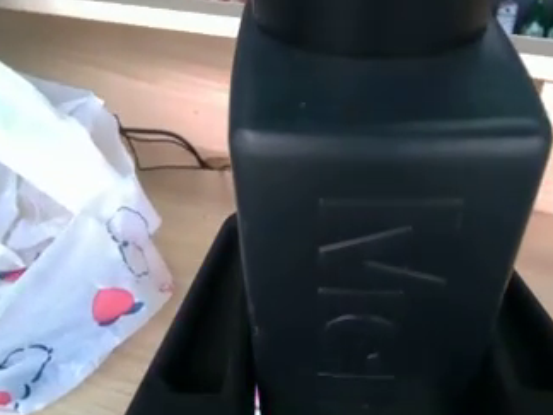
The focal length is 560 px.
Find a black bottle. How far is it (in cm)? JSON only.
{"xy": [390, 146], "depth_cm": 5.5}
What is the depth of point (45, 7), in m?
0.563
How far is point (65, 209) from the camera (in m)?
0.474
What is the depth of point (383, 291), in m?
0.069
